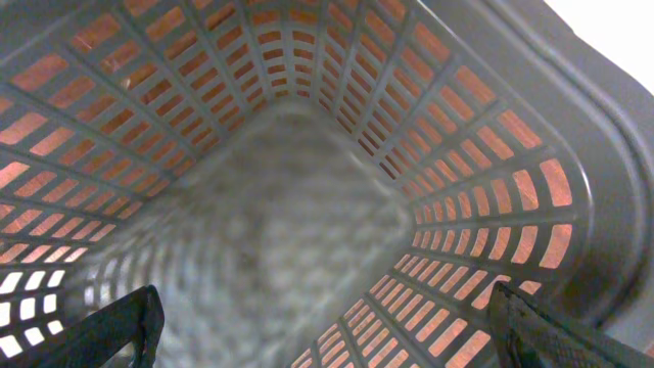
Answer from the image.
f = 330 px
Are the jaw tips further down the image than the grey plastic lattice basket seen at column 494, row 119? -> yes
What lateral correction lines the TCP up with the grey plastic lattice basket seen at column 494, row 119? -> right: 9.6 cm
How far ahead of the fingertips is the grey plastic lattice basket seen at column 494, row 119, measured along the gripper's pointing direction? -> roughly 11.7 cm
